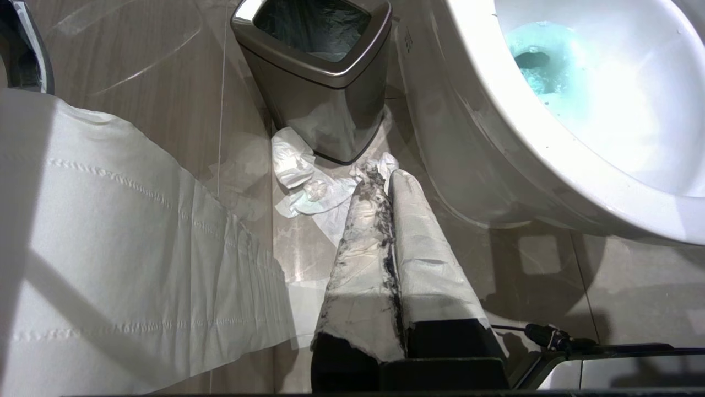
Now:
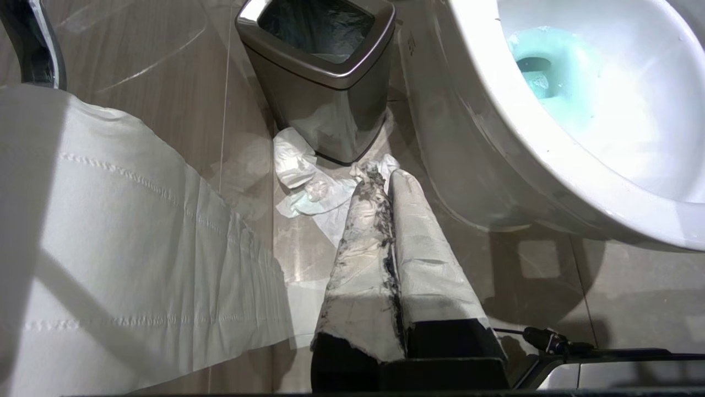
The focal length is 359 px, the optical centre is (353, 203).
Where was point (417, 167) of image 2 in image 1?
[416, 165]
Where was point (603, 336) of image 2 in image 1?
[605, 330]
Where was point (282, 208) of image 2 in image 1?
[282, 208]
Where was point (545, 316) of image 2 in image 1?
[547, 311]
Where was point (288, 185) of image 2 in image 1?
[287, 185]
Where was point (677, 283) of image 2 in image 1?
[678, 277]
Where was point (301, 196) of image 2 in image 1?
[300, 195]
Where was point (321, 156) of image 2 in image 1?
[320, 155]
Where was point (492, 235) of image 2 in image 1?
[492, 231]
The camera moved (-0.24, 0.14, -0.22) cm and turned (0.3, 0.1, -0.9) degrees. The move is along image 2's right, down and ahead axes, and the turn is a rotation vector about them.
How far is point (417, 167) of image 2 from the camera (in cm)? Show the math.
Same point in image 1: (416, 165)
Lens distortion: small
Corrected for the turn = (416, 165) rotated by (-0.3, -0.1, 0.9) degrees = (416, 168)
Disparity in x = 416 - 417 = -1 px, too small to triangulate
Depth by eye ≈ 78.8 cm
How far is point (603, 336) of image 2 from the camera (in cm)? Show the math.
Same point in image 1: (605, 330)
Lens distortion: small
Corrected for the turn = (605, 330) rotated by (-0.3, -0.1, 0.9) degrees = (603, 336)
Disparity in x = 603 - 603 = 0 px, too small to triangulate
Depth by eye ≈ 67.0 cm
